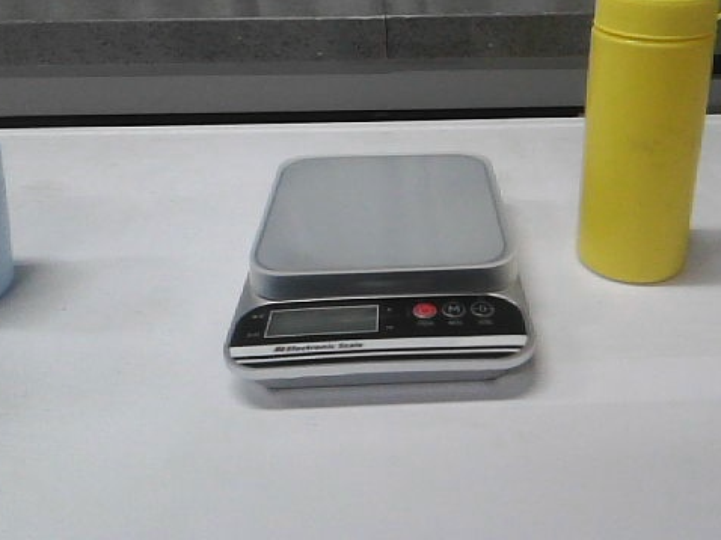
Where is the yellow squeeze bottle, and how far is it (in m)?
(655, 27), 0.368 m
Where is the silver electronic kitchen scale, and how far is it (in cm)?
(380, 291), 37.8 cm
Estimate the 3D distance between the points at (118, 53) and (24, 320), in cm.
30.7
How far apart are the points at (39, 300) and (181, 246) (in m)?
0.085
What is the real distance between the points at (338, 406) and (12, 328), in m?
0.187
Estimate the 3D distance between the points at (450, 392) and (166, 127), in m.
0.414
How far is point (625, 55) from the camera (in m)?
0.378
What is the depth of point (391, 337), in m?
0.347
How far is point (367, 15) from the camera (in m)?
0.628
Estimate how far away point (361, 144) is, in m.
0.617
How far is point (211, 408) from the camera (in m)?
0.337
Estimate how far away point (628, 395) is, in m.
0.339
